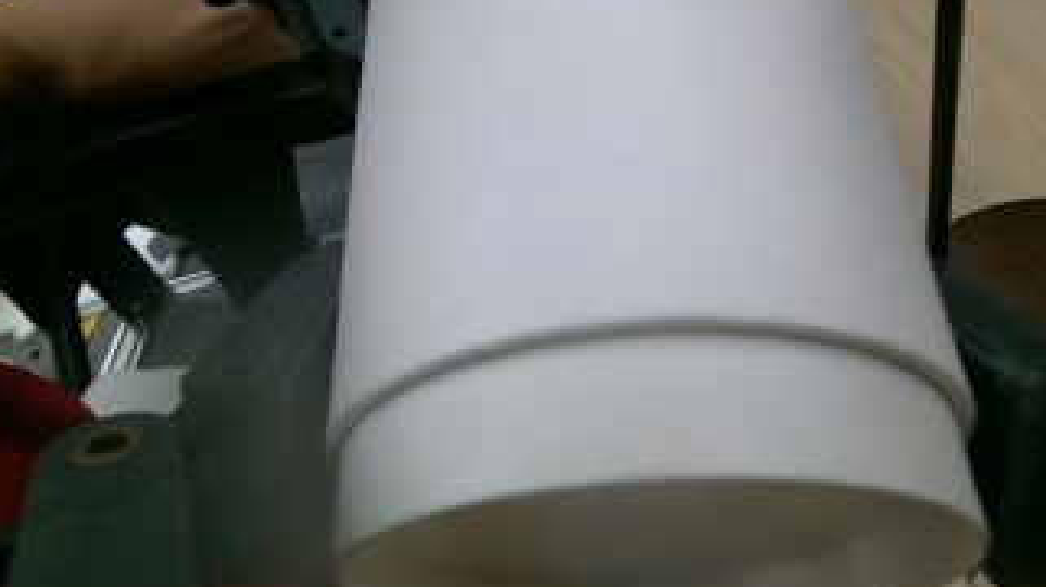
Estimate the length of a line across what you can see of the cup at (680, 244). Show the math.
Actual span ≈ 5.2 cm
Edges: (347, 244), (923, 244)
Span in pixels = 923 - 347 = 576 px
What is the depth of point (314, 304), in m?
0.075
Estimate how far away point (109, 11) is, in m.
0.354
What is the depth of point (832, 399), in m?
0.050
